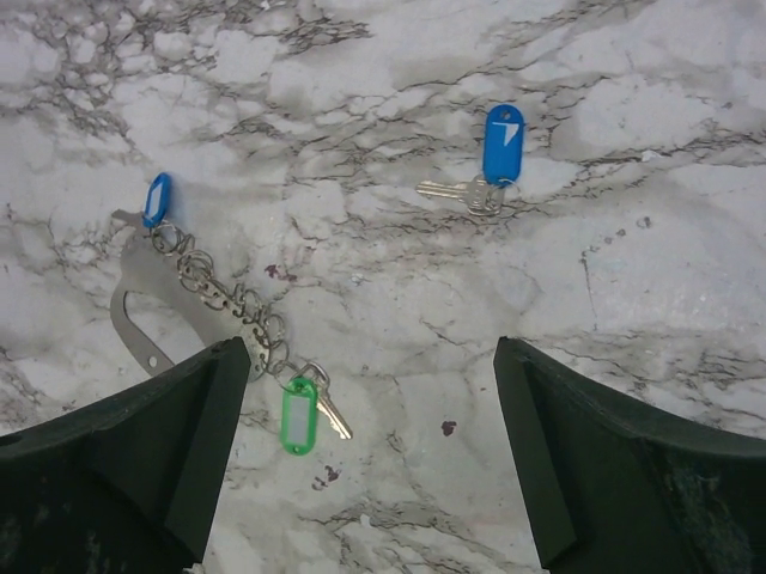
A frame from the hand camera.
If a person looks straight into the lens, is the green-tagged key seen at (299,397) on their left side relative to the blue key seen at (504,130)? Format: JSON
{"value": "no"}
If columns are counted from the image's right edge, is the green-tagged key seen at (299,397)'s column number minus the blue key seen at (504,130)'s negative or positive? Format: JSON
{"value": "positive"}
